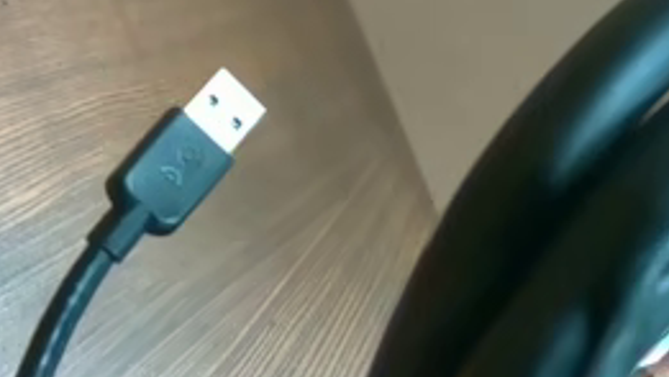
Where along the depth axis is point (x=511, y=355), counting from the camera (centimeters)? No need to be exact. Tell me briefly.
The z-distance from the camera to point (x=511, y=355) is 7 cm.
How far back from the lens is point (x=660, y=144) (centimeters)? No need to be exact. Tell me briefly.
In camera coordinates, point (x=660, y=144) has a depth of 7 cm.
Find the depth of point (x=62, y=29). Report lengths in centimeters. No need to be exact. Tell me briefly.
The distance between the lens and point (x=62, y=29) is 44 cm.
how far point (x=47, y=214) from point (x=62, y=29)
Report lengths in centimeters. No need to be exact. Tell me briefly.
Point (x=62, y=29) lies at a distance from point (x=47, y=214) of about 11 cm.
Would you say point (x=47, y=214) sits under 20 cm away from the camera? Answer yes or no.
No
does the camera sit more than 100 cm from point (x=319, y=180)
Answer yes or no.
No
